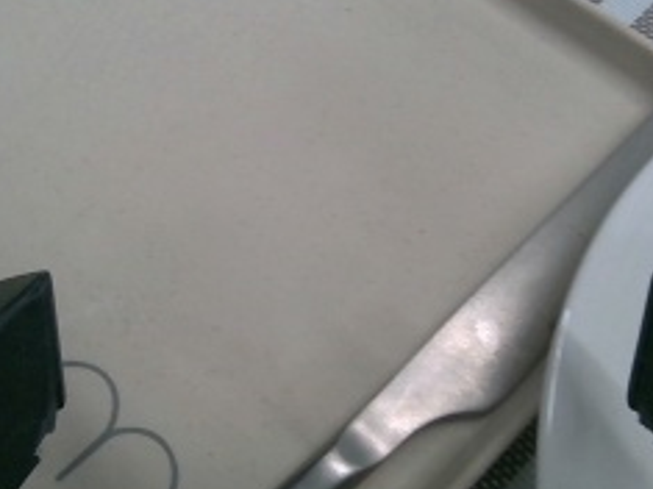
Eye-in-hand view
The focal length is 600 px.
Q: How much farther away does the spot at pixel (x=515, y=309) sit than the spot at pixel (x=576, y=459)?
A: 4.0 cm
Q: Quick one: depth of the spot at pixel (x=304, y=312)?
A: 14.9 cm
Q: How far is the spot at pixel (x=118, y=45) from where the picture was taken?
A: 17.9 cm
